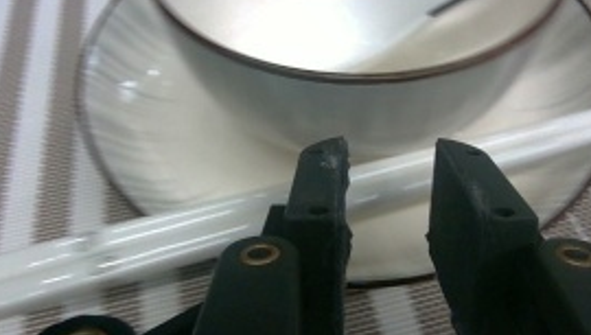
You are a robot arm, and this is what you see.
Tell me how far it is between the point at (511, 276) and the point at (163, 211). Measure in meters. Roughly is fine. Around 0.10 meters.
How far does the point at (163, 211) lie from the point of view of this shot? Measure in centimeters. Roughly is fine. It's about 14 centimeters away.
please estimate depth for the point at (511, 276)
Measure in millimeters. Somewhere near 74 millimeters.
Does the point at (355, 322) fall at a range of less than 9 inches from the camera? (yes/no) yes
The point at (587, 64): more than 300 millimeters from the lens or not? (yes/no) no
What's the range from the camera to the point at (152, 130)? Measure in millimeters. Its depth is about 171 millimeters.
